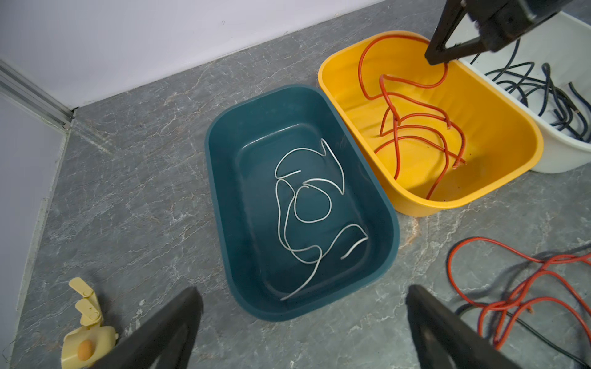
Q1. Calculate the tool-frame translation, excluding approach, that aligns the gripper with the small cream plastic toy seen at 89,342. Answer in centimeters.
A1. Left by 21.3 centimeters and down by 14.5 centimeters

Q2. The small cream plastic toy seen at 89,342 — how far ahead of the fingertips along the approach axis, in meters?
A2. 0.062 meters

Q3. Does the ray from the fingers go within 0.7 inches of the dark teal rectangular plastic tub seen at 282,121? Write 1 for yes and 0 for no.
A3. 0

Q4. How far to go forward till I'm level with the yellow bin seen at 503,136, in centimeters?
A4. 16.9 centimeters

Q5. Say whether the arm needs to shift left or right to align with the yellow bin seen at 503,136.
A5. Right

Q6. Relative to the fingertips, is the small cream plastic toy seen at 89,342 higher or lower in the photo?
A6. Lower

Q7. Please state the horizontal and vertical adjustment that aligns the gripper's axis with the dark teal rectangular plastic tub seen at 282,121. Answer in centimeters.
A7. Left by 2.2 centimeters and up by 2.3 centimeters

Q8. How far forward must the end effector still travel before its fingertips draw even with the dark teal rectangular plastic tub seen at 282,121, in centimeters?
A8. 26.1 centimeters

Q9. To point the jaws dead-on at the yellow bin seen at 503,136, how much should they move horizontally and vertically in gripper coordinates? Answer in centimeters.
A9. Right by 23.6 centimeters and up by 2.5 centimeters

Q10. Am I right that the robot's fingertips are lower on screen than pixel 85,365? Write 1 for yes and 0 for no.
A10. 0

